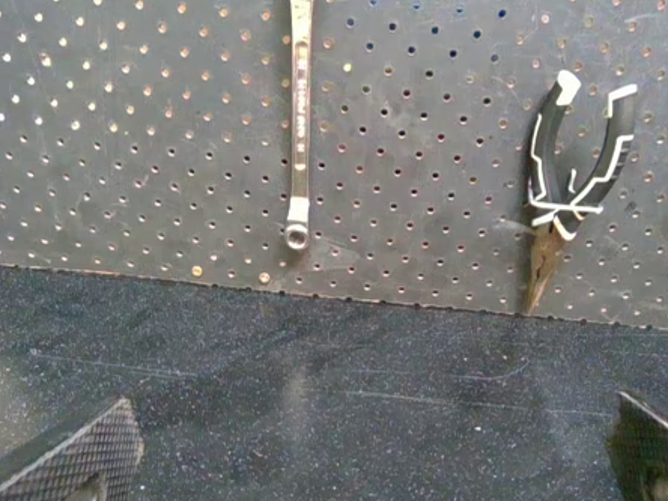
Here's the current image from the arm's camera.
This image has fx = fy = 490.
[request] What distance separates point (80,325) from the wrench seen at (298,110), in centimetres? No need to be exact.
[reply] Around 21 centimetres.
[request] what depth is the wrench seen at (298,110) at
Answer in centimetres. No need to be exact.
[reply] Around 31 centimetres.
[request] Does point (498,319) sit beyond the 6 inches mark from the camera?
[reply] Yep.
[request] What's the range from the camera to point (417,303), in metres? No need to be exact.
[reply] Around 0.38 metres.
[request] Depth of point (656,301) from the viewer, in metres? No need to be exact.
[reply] Around 0.35 metres.
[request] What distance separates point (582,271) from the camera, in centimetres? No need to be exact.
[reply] Around 35 centimetres.
